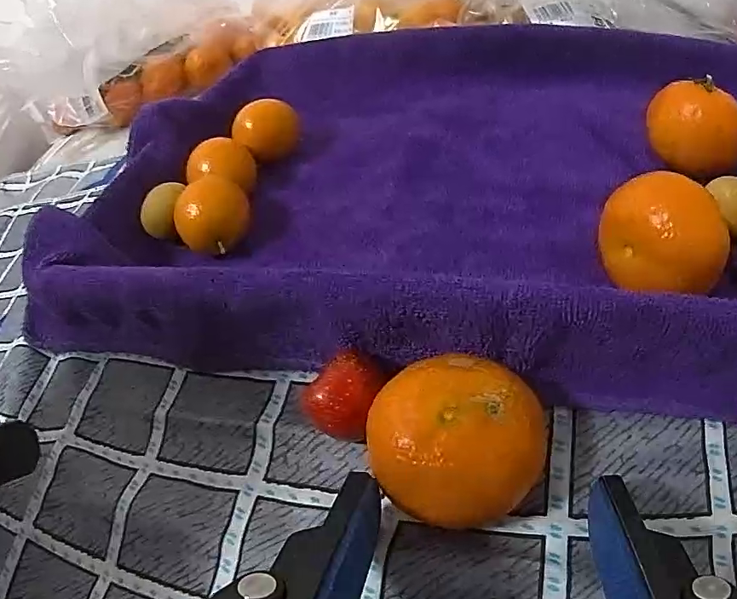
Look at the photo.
Query: What's the z-distance of the loose orange located at (x=457, y=441) from the camera, in centimeters? Round it.
Result: The loose orange located at (x=457, y=441) sits about 10 cm away.
Query: When you look at this photo, can you tell me which of the two, the small red fruit or pixel (x=200, y=350), is positioned farther away from the camera that took it?
Result: Farther: pixel (x=200, y=350)
